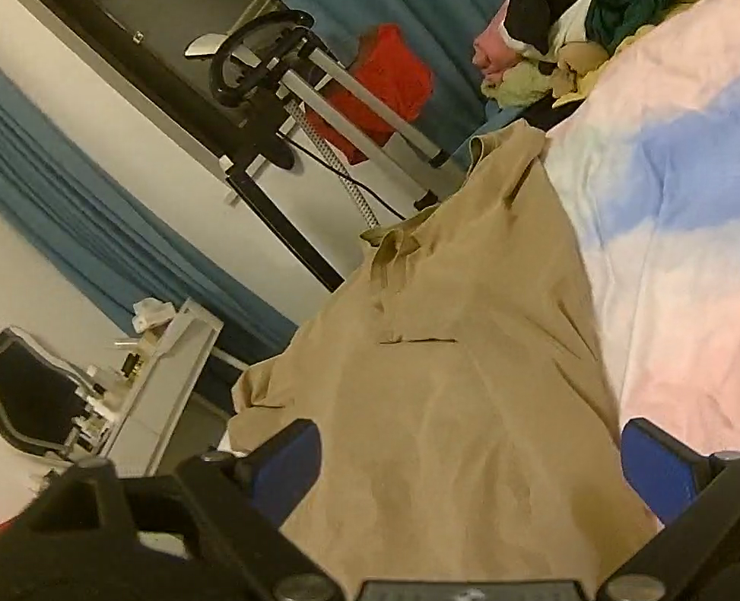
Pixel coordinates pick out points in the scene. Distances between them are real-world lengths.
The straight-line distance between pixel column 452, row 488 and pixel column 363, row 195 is 106.7 cm.
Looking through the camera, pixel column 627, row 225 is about 36.3 cm away.
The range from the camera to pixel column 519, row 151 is 52.1 cm.
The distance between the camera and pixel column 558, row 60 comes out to 101.8 cm.
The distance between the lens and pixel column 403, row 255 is 59.4 cm.
